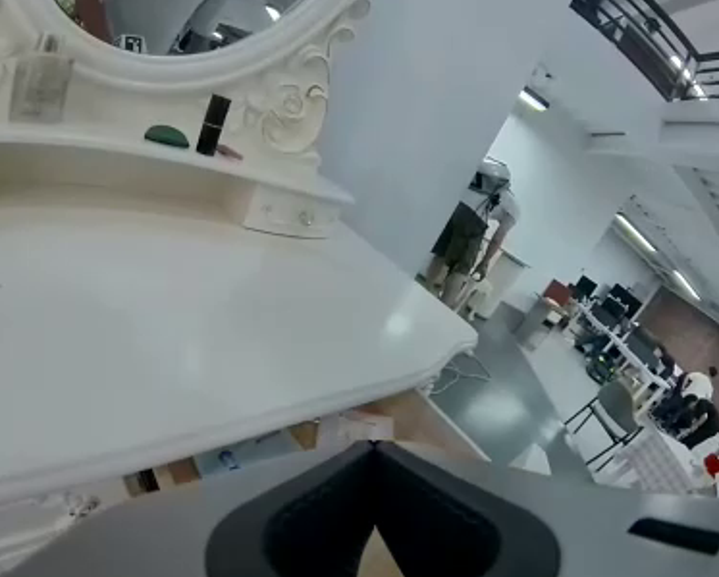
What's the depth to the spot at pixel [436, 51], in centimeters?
61.4 cm
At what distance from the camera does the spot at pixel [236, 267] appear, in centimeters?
33.1 cm
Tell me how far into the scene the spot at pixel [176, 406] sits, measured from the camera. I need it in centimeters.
16.5 cm
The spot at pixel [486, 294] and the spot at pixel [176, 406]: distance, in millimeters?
3165 mm
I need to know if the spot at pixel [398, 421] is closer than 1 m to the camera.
yep
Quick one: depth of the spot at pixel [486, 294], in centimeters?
295.8 cm
